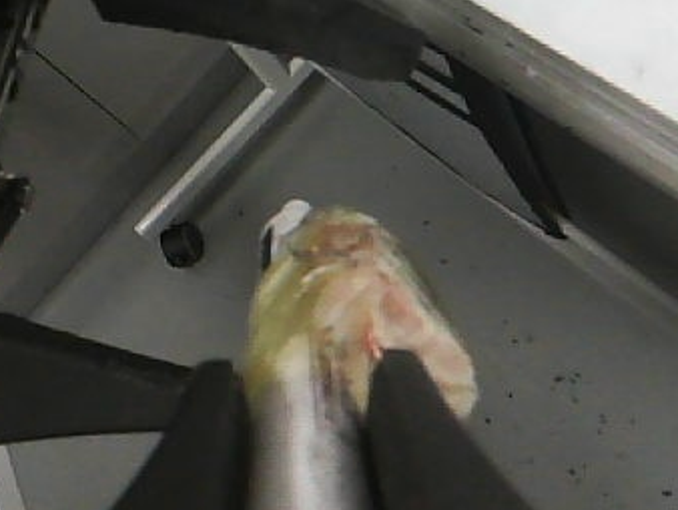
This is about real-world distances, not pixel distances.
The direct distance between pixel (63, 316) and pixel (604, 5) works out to one hundred thirty centimetres.
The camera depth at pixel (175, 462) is nine centimetres.
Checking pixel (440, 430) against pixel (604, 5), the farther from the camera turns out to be pixel (604, 5).
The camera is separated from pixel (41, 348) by eighteen centimetres.
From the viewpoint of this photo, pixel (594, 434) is one hundred eleven centimetres away.
